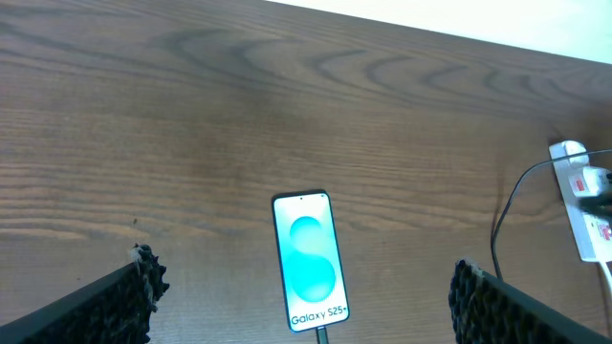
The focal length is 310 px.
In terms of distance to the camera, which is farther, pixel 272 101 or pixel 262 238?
pixel 272 101

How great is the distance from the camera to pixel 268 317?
353 millimetres

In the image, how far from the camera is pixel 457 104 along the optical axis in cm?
52.4

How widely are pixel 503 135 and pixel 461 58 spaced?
15.6cm

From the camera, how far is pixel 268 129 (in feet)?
1.36

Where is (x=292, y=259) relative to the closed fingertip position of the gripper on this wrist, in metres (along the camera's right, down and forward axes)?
(-0.019, 0.070, 0.275)

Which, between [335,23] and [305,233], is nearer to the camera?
[305,233]

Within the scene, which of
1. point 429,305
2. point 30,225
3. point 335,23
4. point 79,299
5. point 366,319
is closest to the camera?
point 79,299

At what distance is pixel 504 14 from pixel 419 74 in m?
0.19

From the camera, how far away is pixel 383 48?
1.679 feet

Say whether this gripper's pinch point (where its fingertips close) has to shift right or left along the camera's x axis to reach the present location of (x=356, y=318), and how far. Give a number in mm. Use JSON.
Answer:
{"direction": "right", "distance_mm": 59}

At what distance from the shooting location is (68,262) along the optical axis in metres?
0.31

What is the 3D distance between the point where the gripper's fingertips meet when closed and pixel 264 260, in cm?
28.7

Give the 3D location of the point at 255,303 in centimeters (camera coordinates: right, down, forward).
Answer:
(-6.0, 15.0, 35.3)

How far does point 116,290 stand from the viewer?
0.08m

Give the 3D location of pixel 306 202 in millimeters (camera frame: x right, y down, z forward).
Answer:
(-3, 38, 394)

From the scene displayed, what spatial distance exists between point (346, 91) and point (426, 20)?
0.22m

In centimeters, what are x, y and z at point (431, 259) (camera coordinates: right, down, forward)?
(17.1, 12.1, 43.0)

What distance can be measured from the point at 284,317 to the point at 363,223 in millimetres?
154

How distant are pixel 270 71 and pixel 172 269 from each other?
0.29 meters

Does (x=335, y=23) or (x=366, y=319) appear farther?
(x=335, y=23)

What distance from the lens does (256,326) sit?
0.35 meters

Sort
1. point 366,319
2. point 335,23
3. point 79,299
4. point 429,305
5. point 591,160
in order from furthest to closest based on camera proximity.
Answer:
1. point 591,160
2. point 335,23
3. point 429,305
4. point 366,319
5. point 79,299

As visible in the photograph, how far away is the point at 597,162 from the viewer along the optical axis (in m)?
0.59

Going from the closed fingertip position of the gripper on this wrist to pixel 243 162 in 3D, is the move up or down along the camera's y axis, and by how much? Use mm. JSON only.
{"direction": "up", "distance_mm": 45}

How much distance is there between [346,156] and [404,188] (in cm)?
9.8

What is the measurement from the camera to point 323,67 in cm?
46.6
